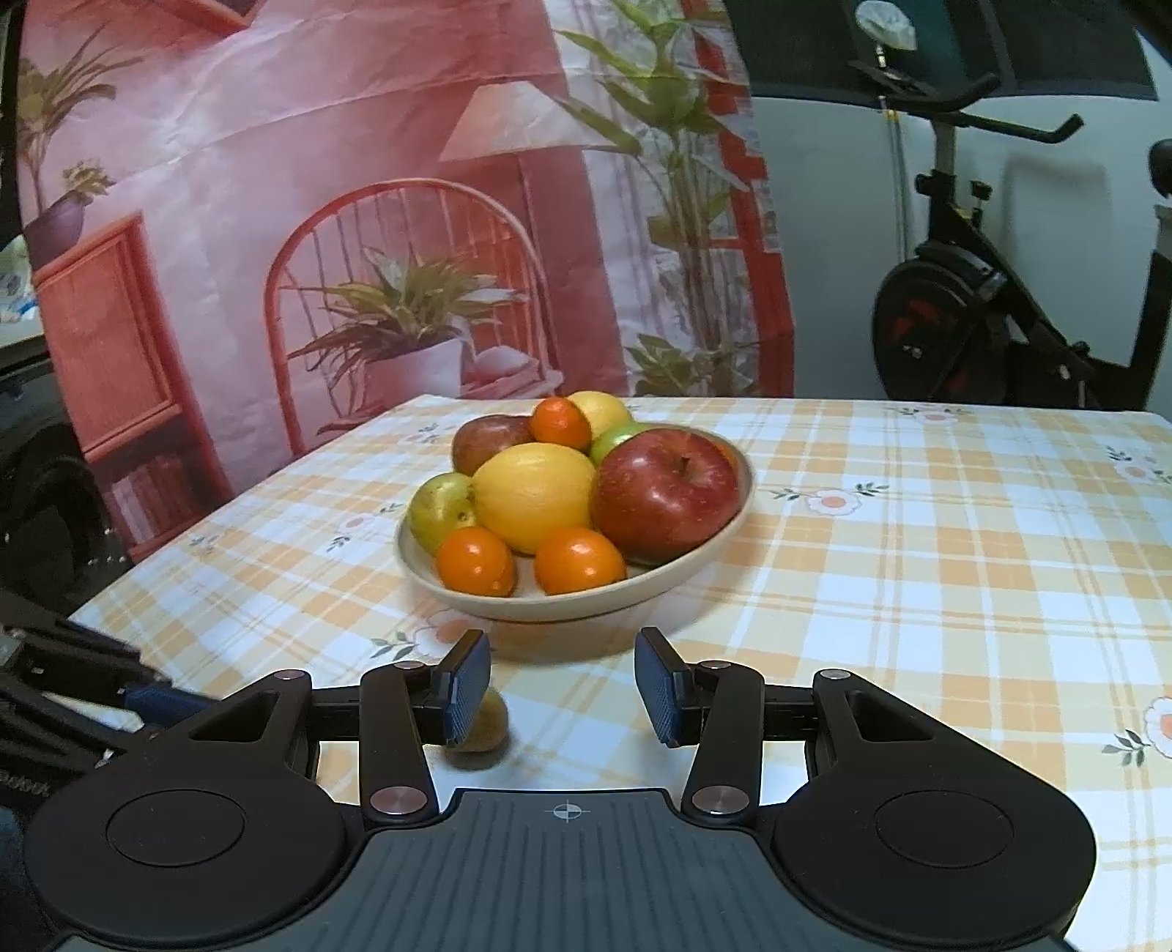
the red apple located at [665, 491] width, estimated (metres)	0.065
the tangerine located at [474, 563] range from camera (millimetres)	241
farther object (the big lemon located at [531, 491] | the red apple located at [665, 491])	big lemon
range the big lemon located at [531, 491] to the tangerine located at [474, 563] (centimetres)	4.3
